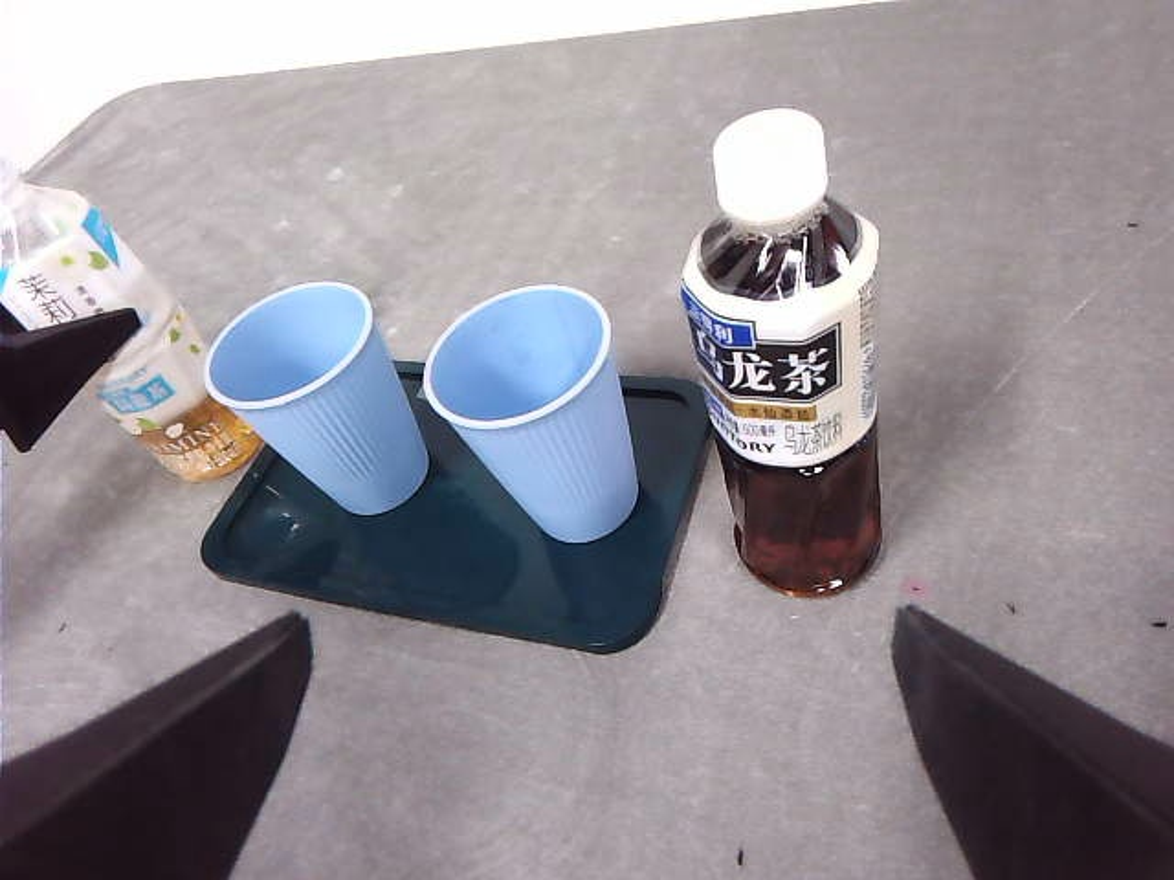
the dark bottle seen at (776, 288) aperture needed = 0.056 meters.
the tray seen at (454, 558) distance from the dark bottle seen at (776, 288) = 0.245 meters.
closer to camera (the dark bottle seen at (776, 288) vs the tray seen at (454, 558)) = The dark bottle.
